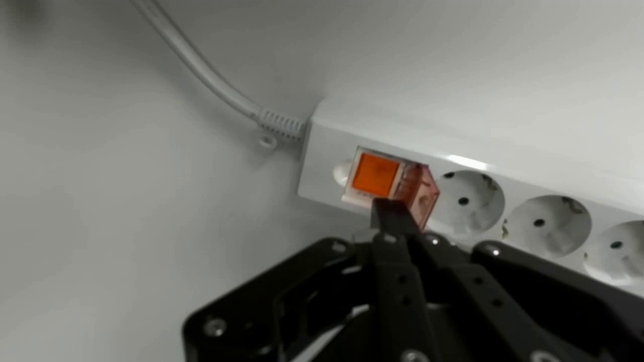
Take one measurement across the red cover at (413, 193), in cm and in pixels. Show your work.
True span ≈ 2.0 cm
Opposite edges: (398, 186), (435, 203)
Apparent span = √((435 - 398)² + (203 - 186)²) = 41 px
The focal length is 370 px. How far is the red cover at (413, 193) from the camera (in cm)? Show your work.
Distance = focal length × true span / apparent span = 370 × 2.0 / 41 = 18.0 cm
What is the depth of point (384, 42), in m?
0.196
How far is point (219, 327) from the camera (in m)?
0.085
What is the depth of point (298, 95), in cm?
21.7
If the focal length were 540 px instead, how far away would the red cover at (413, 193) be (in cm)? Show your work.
Distance = focal length × true span / apparent span = 540 × 2.0 / 41 = 26.3 cm
